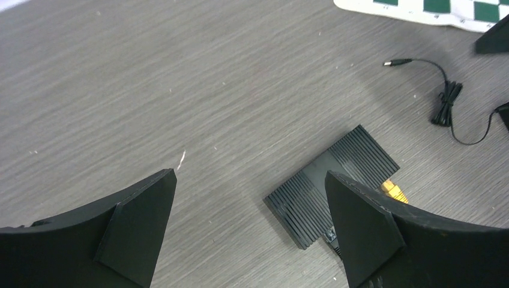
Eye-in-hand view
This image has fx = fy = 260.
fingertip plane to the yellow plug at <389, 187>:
65 mm
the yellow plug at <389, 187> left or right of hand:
right
